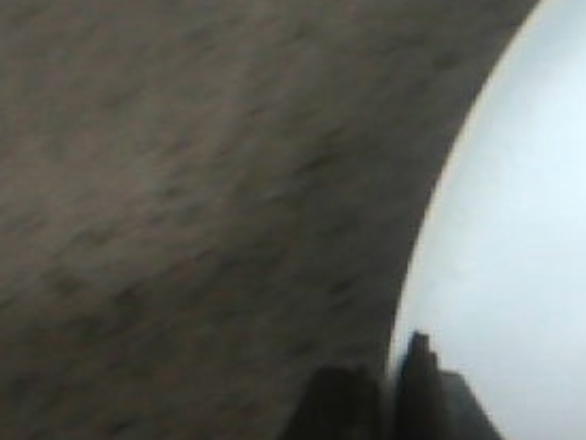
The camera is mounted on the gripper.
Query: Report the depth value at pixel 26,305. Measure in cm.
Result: 15.8
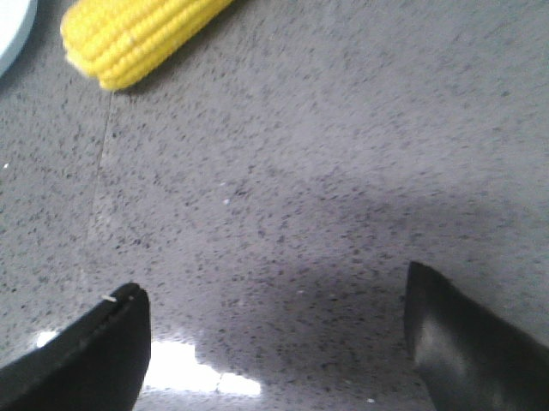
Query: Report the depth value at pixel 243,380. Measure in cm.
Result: 21.7
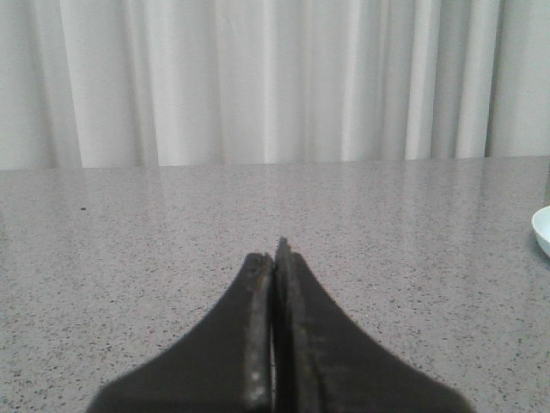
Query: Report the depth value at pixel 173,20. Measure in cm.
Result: 64.7
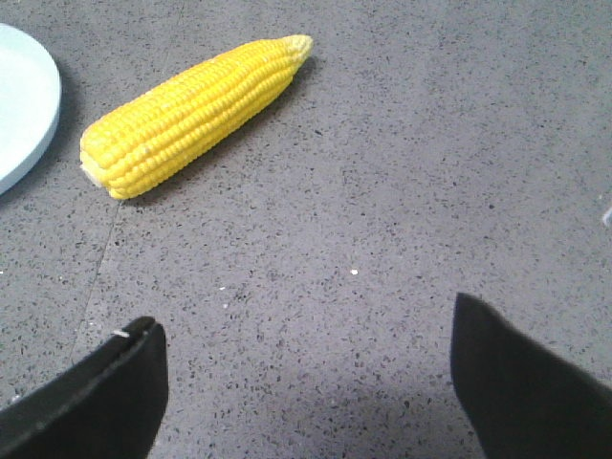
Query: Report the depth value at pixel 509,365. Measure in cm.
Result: 8.9
